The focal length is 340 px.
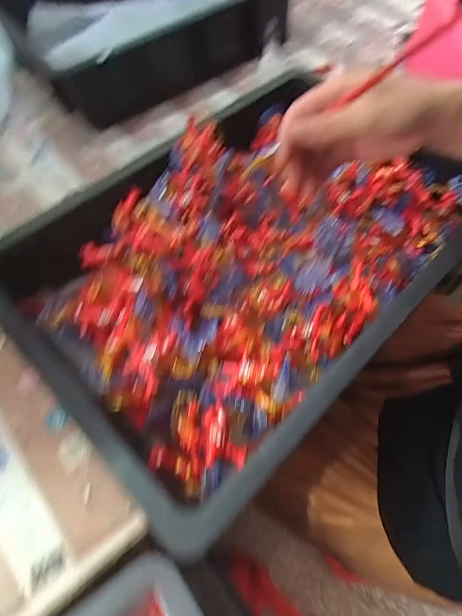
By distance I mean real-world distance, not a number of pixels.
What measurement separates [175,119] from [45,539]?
1.931ft

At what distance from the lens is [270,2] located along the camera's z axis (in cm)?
59.9

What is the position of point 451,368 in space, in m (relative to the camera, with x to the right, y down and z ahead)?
(0.259, 0.071, 0.362)

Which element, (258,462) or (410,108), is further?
(410,108)

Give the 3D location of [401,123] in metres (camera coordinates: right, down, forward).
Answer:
(0.124, -0.130, 0.245)

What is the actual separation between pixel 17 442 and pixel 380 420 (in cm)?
38.1

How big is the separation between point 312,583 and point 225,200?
0.951 metres

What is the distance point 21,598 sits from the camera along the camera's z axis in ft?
0.834

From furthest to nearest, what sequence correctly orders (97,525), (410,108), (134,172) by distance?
(134,172) > (97,525) > (410,108)

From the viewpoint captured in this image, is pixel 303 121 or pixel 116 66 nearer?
pixel 303 121

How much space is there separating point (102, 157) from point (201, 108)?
18.7 centimetres

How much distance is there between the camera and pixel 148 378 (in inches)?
9.47

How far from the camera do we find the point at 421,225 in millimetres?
350

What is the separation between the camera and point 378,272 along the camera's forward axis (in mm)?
333

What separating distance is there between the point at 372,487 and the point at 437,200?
331 millimetres

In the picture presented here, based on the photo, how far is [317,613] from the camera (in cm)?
74.5

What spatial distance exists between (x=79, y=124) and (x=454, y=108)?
1.822 feet

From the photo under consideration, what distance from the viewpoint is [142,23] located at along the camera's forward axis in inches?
31.10

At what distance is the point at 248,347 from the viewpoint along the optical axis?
10.35 inches

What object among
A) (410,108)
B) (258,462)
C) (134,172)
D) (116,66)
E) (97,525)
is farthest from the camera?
(116,66)

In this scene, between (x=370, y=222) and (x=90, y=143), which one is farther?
(x=90, y=143)

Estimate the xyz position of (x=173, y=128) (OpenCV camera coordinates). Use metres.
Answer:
(-0.086, -0.287, 0.602)

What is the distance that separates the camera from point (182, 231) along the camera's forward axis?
0.317 m
